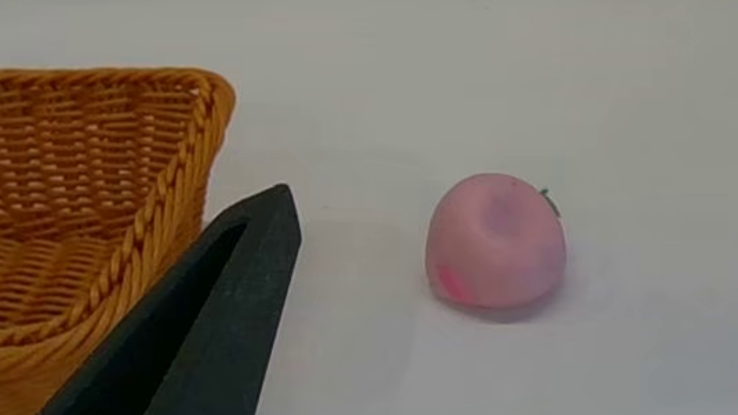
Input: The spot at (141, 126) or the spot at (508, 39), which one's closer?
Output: The spot at (141, 126)
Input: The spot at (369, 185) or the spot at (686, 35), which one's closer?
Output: The spot at (369, 185)
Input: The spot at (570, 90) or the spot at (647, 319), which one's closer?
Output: The spot at (647, 319)
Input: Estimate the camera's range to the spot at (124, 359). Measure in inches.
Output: Roughly 3.8 inches
